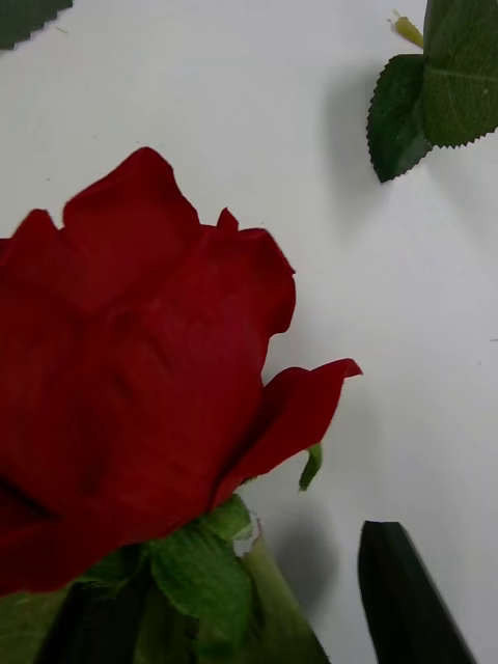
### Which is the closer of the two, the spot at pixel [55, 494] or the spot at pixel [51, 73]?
spot at pixel [55, 494]

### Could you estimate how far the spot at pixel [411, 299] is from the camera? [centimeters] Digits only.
13.7

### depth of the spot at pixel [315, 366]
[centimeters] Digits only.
12.5

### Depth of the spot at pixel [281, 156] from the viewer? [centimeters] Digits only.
13.7

